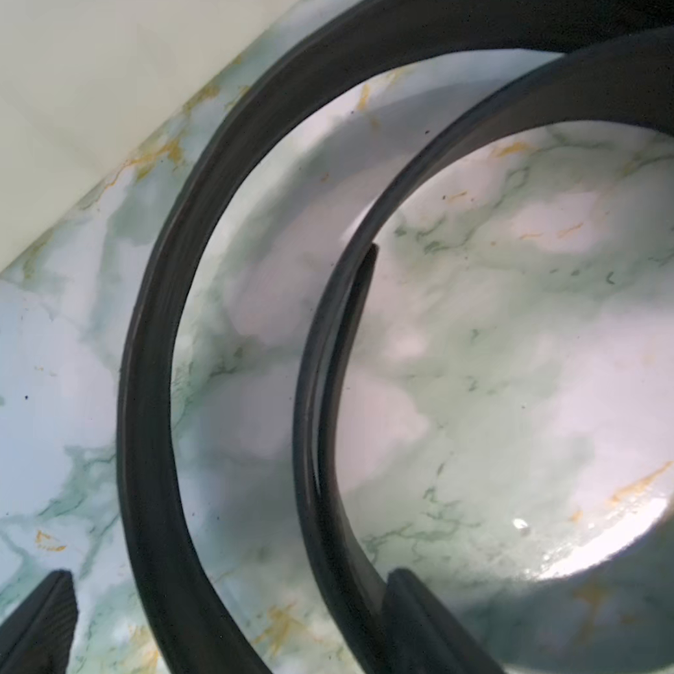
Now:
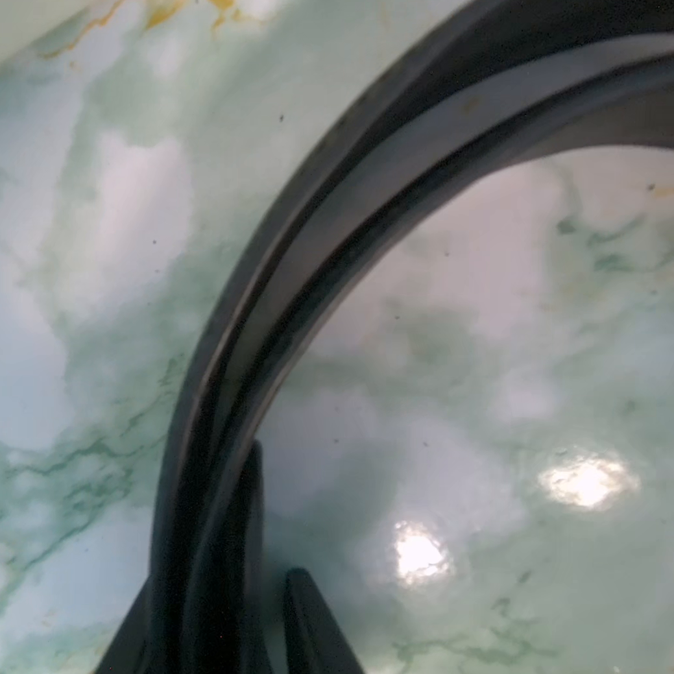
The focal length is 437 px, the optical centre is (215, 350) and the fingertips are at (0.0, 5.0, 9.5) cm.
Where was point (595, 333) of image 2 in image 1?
[437, 292]
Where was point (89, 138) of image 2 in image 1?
[112, 247]
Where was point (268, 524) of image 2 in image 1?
[252, 465]
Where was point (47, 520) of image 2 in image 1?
[113, 495]
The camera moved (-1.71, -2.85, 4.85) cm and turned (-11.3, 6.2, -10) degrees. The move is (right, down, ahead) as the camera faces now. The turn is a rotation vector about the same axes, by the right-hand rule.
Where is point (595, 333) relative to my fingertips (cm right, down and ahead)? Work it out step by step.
Match in image 1: (437, 292)
Lens distortion: small
Corrected for the turn = (437, 292) rotated by (11.3, -6.2, 10) degrees = (401, 242)
Shift in x = 401 - 595 = -194 px
Pixels from centre = 401 - 215 = 186 px
Depth = (focal length * move right - pixels from centre * move ahead) / shift = (437 * (-1.71) - 186 * 4.85) / (-194) = (-747.27 - 902.1) / (-194) = -1649.37 / (-194) = 8.5 cm
Right of the camera = (x - centre x) * depth / focal length = (595 - 215) * 8.5 / 437 = 7.4 cm
Down from the camera = (y - centre y) * depth / focal length = (333 - 350) * 8.5 / 437 = -0.3 cm
Offset = (right, down, depth) - fingertips = (7.4, -0.3, 8.5) - (0.0, 5.0, 9.5) = (7.4, -5.3, -1.0) cm
Between the fingers? no
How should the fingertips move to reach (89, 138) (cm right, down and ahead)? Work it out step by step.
Match in image 1: (112, 247)
Lens distortion: small, but non-square pixels can throw off triangulation
Depth: about 9.0 cm
Right of the camera: about -2.6 cm
Down from the camera: about -4.1 cm
Offset = (right, down, depth) - fingertips = (-2.6, -4.1, 9.0) - (0.0, 5.0, 9.5) = (-2.6, -9.1, -0.5) cm
Between the fingers? no
